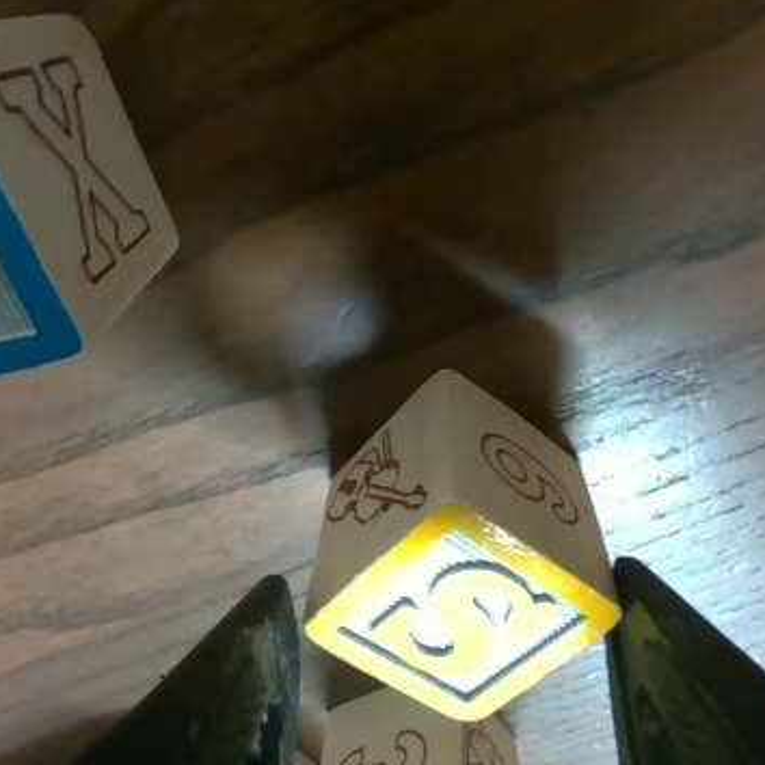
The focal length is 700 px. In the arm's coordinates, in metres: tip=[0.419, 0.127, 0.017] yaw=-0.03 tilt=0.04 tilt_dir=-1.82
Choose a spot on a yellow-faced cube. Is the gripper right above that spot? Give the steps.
Yellow-faced cube: at (452, 604)
Going straight down, the gripper lands at: (432, 630)
Error right in the image ≈ 0.003 m
Error up in the image ≈ 0.009 m
Image right, in the arm's axes = (cos(yaw), sin(yaw)) = (cos(-0.03), sin(-0.03)) = (1.000, -0.030)
Image up, in the arm's axes = (-sin(yaw), cos(yaw)) = (0.030, 1.000)
Move = error right × image right + error up × image up = 0.003 × (1.000, -0.030) + 0.009 × (0.030, 1.000) = (0.003, 0.009) m
Goal = tip + move = (0.419, 0.127) + (0.003, 0.009) = (0.422, 0.136) m
Distance to move = √(0.003² + 0.009²) = 0.009 m
Lined up (within 0.02 m)? 0.009 < 0.02, so yes
